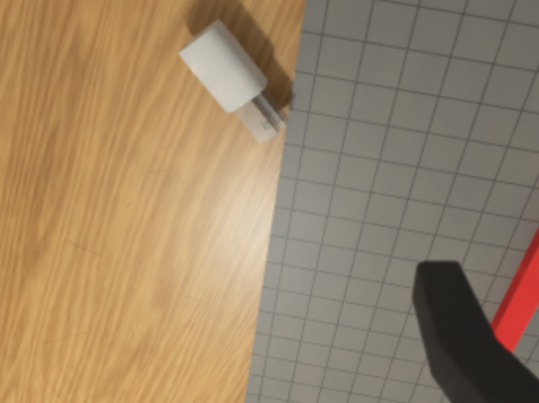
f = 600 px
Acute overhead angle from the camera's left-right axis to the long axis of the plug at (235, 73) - 52°
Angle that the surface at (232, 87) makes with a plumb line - 90°
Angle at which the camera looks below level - 56°
